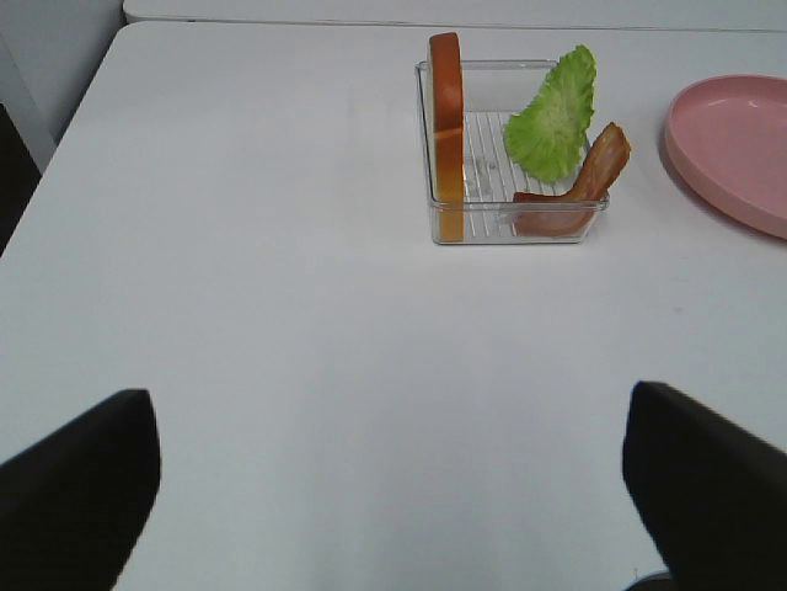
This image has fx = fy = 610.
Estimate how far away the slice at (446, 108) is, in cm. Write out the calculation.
Physical size: about 15.1 cm
Edges: (445, 33), (448, 240)
Size in pixels = sqrt((448 - 445)^2 + (240 - 33)^2) = 207 px
Depth = focal length * physical size / size in pixels = 610 * 15.1 / 207 = 44.5 cm
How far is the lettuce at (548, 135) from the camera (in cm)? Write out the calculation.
Physical size: about 9.1 cm
Edges: (523, 166), (593, 82)
Size in pixels = sqrt((593 - 523)^2 + (166 - 82)^2) = 109 px
Depth = focal length * physical size / size in pixels = 610 * 9.1 / 109 = 50.9 cm
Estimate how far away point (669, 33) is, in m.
0.696
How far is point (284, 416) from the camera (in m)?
0.383
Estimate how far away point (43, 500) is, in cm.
8.3
